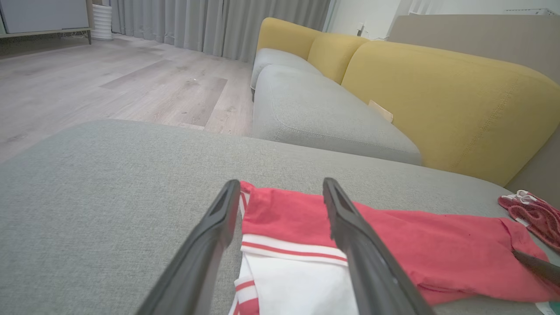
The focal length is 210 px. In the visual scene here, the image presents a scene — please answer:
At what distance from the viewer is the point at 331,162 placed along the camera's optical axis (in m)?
0.40

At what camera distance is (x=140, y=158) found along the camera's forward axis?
28.4cm

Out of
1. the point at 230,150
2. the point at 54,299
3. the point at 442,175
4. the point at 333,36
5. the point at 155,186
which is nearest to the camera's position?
the point at 54,299

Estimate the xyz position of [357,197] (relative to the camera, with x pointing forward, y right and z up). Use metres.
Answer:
(0.313, 0.113, -0.045)

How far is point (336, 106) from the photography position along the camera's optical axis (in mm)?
821

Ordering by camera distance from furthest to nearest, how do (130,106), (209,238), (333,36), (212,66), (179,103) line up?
(212,66) → (333,36) → (179,103) → (130,106) → (209,238)

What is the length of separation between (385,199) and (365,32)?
2.24 metres

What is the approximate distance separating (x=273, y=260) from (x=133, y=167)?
0.700 feet

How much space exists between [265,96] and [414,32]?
47.20 inches

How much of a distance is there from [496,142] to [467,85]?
0.20 m

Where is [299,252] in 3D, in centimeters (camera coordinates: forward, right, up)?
(19.2, 1.7, -7.7)

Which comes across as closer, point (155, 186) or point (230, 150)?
point (155, 186)

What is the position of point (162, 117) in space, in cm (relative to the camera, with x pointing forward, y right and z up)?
(119.2, -66.2, 27.5)

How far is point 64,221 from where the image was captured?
0.613 ft

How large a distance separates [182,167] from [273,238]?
0.17m

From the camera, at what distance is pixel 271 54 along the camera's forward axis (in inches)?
80.87

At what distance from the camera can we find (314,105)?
76.5 cm

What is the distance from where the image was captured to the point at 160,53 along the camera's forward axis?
8.435 feet

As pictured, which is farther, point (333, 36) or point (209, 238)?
point (333, 36)

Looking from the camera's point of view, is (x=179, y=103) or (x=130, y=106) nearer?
(x=130, y=106)

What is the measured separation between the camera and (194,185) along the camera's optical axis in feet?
0.85

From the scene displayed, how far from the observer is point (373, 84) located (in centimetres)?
119.1

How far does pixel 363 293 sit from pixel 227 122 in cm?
137.1
